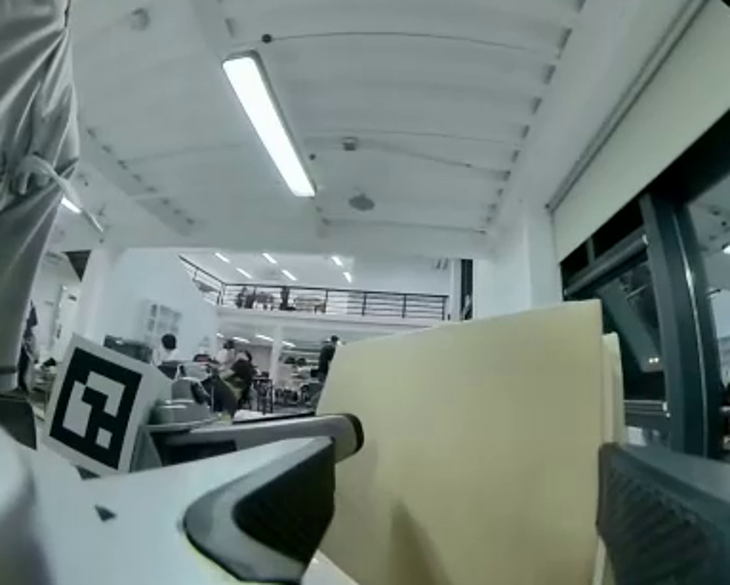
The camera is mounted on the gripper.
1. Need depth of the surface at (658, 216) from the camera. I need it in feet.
2.5 feet.
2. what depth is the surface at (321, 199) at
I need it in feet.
9.4 feet.
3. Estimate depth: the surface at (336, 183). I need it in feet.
8.5 feet.
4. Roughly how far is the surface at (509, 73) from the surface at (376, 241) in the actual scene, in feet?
7.1 feet.
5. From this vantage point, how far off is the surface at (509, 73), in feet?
4.1 feet.
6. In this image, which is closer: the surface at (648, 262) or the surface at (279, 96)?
The surface at (648, 262).
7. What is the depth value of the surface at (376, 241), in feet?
10.5 feet.
